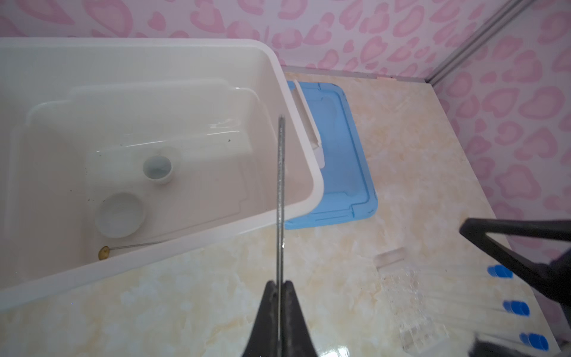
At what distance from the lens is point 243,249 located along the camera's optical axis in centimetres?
34.7

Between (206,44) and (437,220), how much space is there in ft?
1.90

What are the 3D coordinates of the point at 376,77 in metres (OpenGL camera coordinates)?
(0.305, 0.291, -0.619)

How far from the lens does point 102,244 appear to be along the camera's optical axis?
0.983 ft

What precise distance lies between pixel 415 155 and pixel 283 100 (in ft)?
1.48

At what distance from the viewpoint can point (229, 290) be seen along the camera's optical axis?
321 mm

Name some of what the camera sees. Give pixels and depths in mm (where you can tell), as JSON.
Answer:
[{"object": "metal tweezers", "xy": [280, 185]}, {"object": "clear rack", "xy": [408, 297]}, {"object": "white bin", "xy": [287, 92], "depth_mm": 264}, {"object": "thin rod", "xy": [132, 246]}]

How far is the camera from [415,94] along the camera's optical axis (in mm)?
624

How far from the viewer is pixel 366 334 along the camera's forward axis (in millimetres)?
349

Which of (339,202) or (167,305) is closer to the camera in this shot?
(167,305)

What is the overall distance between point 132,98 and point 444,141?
29.53 inches

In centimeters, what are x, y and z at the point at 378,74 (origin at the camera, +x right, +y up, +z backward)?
(31.8, 30.6, -63.4)

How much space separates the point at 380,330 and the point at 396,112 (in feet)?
1.66

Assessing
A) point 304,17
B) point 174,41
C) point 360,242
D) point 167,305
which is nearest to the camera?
point 174,41

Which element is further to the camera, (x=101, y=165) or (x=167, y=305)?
(x=101, y=165)

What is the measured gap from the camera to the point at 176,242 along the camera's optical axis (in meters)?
0.17

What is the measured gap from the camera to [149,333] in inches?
11.00

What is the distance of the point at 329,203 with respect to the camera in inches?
15.91
